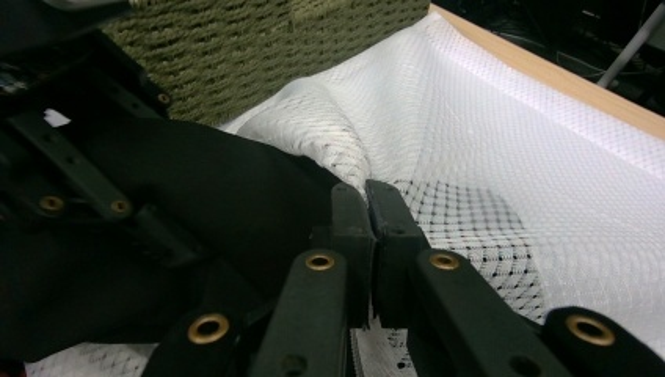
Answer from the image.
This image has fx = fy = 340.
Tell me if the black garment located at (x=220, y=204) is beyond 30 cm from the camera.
no
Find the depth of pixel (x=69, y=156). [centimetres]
That's 11.2 cm.
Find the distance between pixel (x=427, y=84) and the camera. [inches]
It's roughly 14.2 in from the lens.
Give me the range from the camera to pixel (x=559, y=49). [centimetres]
Roughly 153.0 cm from the viewpoint.
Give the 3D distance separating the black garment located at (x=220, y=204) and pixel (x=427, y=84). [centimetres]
~29.2 cm
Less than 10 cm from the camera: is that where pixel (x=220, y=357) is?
yes
